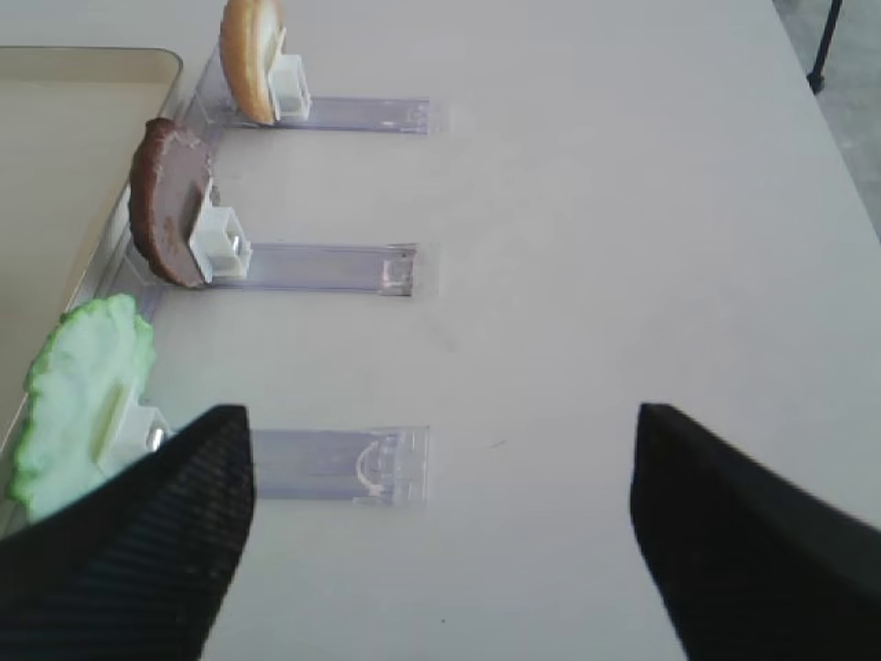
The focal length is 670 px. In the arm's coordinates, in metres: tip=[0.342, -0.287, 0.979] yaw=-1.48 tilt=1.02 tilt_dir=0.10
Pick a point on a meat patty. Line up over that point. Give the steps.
Meat patty: at (168, 203)
Where the gripper would land: (451, 658)
Offset right in the image ≈ -0.143 m
Offset up in the image ≈ 0.199 m
Image right, in the arm's axes = (cos(yaw), sin(yaw)) = (cos(-1.48), sin(-1.48)) = (0.091, -0.996)
Image up, in the arm's axes = (-sin(yaw), cos(yaw)) = (0.996, 0.091)
Move = offset right × image right + offset up × image up = -0.143 × (0.091, -0.996) + 0.199 × (0.996, 0.091) = (0.185, 0.161) m
Goal = tip + move = (0.342, -0.287) + (0.185, 0.161) = (0.527, -0.126) m
Distance to move = √(0.185² + 0.161²) = 0.245 m
Lined up before moving (within 0.02 m)? 0.245 ≥ 0.02, so no
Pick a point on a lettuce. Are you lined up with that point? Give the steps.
Lettuce: at (83, 408)
Where the gripper would land: (451, 658)
Offset right in the image ≈ -0.145 m
Offset up in the image ≈ 0.079 m
Image right, in the arm's axes = (cos(yaw), sin(yaw)) = (cos(-1.48), sin(-1.48)) = (0.091, -0.996)
Image up, in the arm's axes = (-sin(yaw), cos(yaw)) = (0.996, 0.091)
Move = offset right × image right + offset up × image up = -0.145 × (0.091, -0.996) + 0.079 × (0.996, 0.091) = (0.065, 0.152) m
Goal = tip + move = (0.342, -0.287) + (0.065, 0.152) = (0.407, -0.135) m
Distance to move = √(0.065² + 0.152²) = 0.165 m
Lined up (within 0.02 m)? 0.165 ≥ 0.02, so no
